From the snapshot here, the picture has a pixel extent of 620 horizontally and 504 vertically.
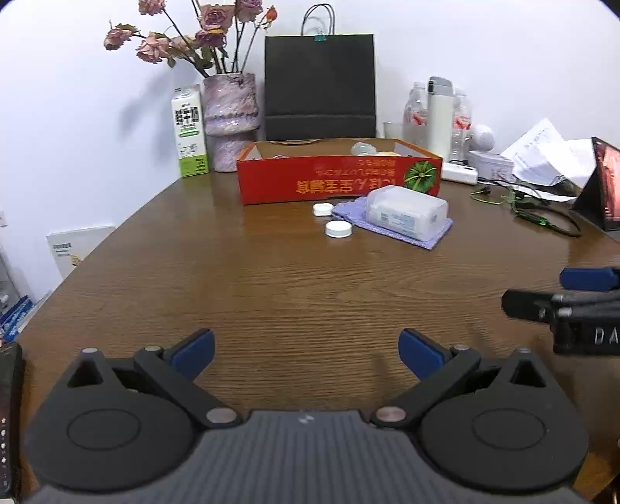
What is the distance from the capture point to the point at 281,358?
0.185 meters

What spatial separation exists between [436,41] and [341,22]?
26.4 centimetres

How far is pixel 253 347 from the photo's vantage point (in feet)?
0.635

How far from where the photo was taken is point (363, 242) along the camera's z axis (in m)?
0.318

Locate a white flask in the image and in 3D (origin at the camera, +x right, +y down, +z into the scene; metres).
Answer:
(440,116), at (0.302, -0.329, 0.554)

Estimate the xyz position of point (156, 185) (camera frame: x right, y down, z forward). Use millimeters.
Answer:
(-460, -225, 776)

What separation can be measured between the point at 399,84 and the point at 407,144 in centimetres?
24.1

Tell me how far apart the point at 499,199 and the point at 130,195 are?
39.26 inches

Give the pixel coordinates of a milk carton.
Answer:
[189, 131]

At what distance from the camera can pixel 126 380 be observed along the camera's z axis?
77mm

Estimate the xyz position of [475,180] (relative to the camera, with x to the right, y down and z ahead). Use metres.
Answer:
(0.354, -0.167, 0.522)

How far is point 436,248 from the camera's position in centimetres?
30.3

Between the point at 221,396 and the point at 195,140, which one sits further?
the point at 195,140

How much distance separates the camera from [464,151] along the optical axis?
69.0 centimetres

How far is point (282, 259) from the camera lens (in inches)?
11.64

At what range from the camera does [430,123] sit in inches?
22.77

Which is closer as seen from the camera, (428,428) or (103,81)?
(428,428)

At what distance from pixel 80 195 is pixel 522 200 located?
1283 mm

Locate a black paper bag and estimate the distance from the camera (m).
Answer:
(320, 85), 0.563 m

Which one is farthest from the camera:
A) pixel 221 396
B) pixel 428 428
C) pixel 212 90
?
pixel 212 90
